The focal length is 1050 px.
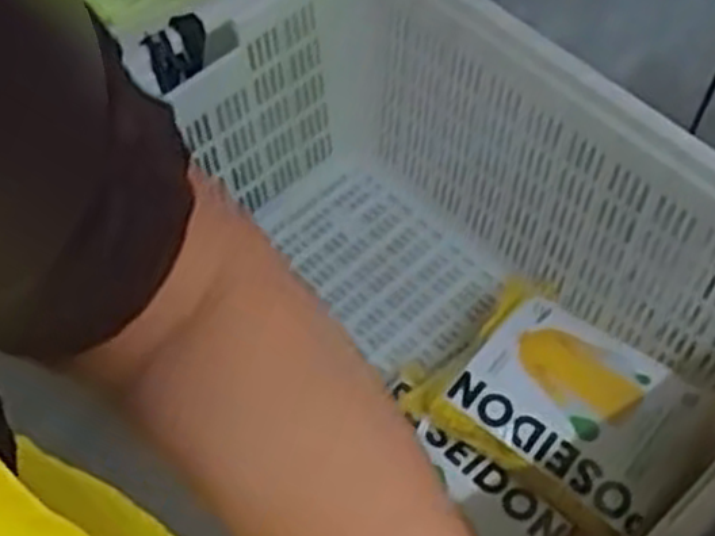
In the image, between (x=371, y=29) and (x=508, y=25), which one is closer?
(x=508, y=25)

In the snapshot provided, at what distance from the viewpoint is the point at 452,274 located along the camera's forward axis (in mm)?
1512

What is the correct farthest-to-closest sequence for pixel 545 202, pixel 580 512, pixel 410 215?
pixel 410 215 > pixel 545 202 > pixel 580 512

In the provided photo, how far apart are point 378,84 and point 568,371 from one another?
46.4 cm

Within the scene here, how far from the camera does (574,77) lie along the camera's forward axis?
1.19m

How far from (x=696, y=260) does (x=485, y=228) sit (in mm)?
318

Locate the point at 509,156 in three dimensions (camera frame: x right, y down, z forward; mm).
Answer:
(195, -143, 1350)

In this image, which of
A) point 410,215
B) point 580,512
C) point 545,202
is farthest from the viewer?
point 410,215

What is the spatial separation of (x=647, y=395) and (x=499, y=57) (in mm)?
438

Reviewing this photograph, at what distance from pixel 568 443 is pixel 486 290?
0.32 metres

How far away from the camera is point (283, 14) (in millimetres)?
1369

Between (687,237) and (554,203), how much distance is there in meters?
0.19

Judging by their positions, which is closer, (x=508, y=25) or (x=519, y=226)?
(x=508, y=25)

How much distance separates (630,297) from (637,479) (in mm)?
257

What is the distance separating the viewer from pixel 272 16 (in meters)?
1.37

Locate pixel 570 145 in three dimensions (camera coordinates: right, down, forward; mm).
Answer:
(255, -147, 1260)

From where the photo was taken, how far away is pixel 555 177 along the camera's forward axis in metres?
1.31

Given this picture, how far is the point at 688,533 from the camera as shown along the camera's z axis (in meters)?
0.89

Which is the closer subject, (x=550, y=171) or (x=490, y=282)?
(x=550, y=171)

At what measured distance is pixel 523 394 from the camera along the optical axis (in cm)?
125.0

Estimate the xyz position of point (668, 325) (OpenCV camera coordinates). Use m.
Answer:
(0.390, 0.072, 1.326)

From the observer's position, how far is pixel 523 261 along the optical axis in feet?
4.78

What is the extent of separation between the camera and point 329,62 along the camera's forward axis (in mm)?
1460
